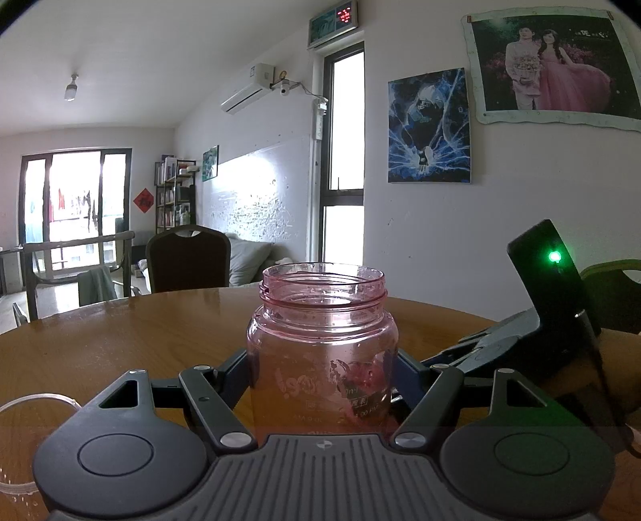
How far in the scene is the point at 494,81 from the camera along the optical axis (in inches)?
42.28

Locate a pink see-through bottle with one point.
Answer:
(323, 361)

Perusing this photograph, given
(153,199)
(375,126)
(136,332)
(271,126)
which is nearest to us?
(136,332)

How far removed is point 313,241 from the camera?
2328 mm

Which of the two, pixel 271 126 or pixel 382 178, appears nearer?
pixel 382 178

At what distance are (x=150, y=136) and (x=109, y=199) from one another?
1341 millimetres

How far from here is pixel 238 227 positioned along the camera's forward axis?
10.246 ft

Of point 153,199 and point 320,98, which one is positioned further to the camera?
point 153,199

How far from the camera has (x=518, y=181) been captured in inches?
44.70

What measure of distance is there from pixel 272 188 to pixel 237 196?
0.662 metres

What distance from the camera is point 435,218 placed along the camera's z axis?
1512 mm

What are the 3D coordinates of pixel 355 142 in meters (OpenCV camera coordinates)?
(0.180, -0.931, 1.961)

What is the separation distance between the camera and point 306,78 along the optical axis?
6.674 ft

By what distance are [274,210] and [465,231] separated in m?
1.743

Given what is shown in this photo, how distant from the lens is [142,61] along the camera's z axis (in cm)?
215.0

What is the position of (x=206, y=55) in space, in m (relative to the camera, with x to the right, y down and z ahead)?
(-1.351, -2.384, 2.377)

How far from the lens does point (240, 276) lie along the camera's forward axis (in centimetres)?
260.3

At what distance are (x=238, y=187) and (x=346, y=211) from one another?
57.82 inches
